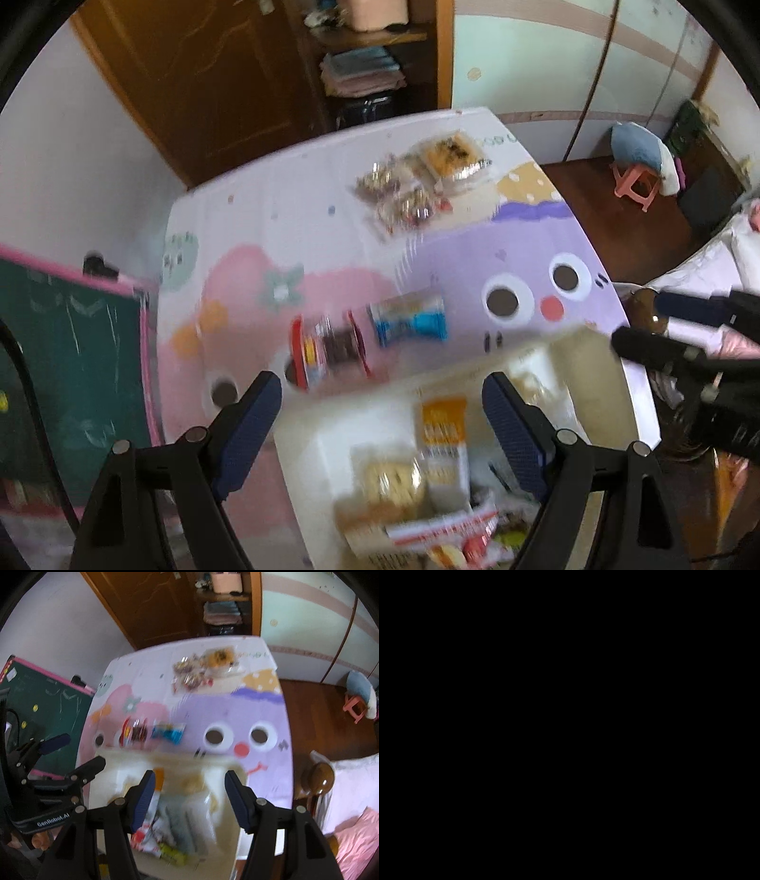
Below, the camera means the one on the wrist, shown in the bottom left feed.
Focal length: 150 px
### What's the length of the vector from the blue snack pack seen at (169, 733) to point (229, 682), in centimeters?
20.4

### Report the depth value at the blue snack pack seen at (169, 733). Measure in centimeters.
32.7

### Is the red snack pack seen at (135, 732) at less than 80 centimetres from the camera? (yes/no)
Yes

### depth from camera for the cartoon-printed cloth seen at (237, 714)
Measure in centimeters.
32.0

### What's the depth of point (229, 682) in this frame, in centimeters?
35.3

### Can you tell how far point (128, 761) is from the camera, in centimeters?
34.5

### Guess how far point (166, 772) is from the lens. Measure in centimeters.
30.6

### Along the viewing direction, how far away is point (115, 673), in centimeters?
50.4

